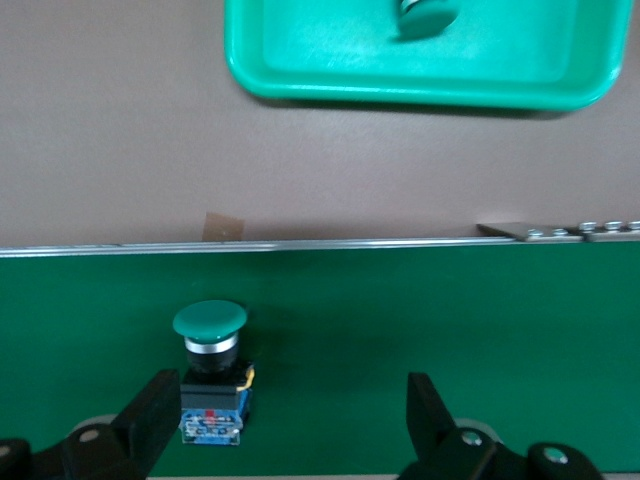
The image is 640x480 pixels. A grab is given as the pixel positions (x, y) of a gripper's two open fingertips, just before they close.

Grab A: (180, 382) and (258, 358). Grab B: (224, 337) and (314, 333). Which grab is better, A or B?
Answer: A

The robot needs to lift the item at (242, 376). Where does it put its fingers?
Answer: [[174, 374], [270, 369]]

